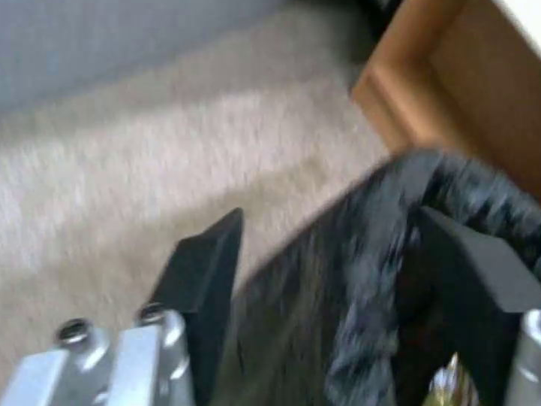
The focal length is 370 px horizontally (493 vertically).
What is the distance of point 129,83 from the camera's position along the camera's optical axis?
500 mm

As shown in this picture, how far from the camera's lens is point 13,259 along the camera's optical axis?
33.9 cm

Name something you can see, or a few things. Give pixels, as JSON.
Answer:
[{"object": "crinkly black bag liner", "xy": [359, 271]}]

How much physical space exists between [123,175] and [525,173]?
833 mm

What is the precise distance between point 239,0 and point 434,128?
0.437 metres

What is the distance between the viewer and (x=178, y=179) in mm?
466

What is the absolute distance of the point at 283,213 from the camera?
20.55 inches

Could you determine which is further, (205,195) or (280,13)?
(280,13)

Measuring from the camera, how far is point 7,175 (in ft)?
1.224

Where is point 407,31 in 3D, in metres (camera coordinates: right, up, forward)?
(0.270, 0.252, 0.716)

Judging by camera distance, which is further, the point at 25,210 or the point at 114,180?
the point at 114,180

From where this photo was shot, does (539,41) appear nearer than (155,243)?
No

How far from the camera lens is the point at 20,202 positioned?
36.6cm

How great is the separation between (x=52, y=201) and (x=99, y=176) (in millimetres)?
51

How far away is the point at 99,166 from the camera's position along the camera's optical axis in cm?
42.4

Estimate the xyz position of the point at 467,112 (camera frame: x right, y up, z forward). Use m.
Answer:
(0.479, 0.165, 0.867)

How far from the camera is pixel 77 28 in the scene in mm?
393

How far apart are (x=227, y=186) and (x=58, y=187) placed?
190 millimetres
